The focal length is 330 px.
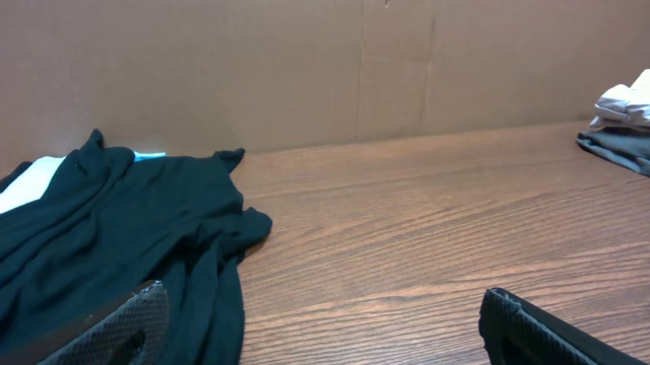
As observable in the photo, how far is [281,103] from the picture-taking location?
594 mm

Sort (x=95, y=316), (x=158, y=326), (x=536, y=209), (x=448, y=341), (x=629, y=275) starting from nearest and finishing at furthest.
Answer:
(x=95, y=316) < (x=158, y=326) < (x=448, y=341) < (x=629, y=275) < (x=536, y=209)

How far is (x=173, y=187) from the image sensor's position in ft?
1.58

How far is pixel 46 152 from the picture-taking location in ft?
1.75

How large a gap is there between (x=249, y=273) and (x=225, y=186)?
0.18 metres

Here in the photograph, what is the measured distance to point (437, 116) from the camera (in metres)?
0.69

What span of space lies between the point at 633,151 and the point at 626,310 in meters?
0.38

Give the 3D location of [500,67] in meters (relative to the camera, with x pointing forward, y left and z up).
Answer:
(0.676, -0.359, 0.241)

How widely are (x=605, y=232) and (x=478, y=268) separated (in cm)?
18.9

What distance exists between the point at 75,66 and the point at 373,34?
47.2 cm

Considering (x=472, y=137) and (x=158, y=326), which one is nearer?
(x=158, y=326)

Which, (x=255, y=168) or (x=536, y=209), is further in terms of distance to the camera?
(x=255, y=168)

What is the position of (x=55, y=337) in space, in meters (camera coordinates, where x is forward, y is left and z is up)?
(0.062, 0.051, -0.029)

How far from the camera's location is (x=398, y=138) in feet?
2.22

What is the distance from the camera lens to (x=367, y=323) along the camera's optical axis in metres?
0.29

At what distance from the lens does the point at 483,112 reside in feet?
2.36

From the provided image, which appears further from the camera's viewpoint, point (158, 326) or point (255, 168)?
point (255, 168)

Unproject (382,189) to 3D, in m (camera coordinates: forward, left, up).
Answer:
(0.497, -0.084, -0.008)

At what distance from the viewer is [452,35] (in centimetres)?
61.7

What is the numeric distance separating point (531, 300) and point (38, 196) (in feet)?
1.96

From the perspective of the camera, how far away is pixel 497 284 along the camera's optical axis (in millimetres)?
329

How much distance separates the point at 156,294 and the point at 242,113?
527mm

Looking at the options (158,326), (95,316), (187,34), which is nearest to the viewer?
(95,316)
